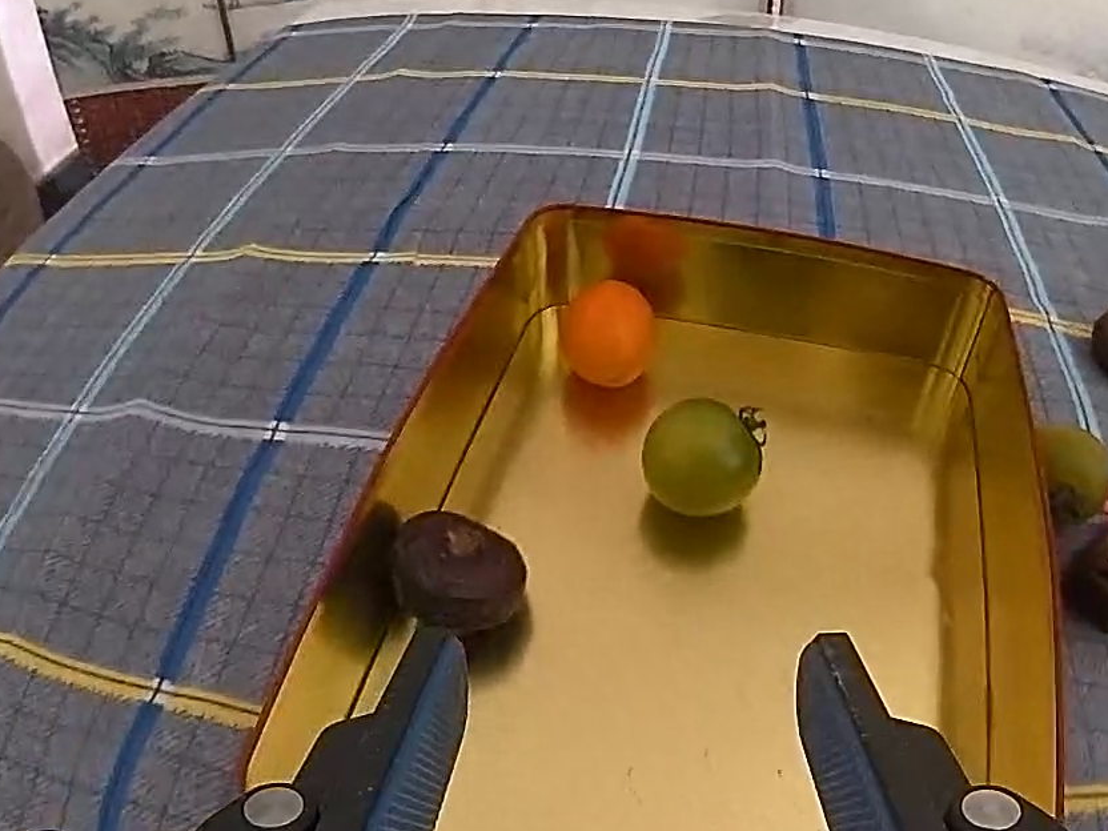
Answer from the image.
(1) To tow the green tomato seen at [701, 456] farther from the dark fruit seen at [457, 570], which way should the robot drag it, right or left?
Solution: Right
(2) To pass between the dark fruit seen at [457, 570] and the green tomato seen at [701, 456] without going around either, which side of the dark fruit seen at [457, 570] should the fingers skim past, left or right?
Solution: Right
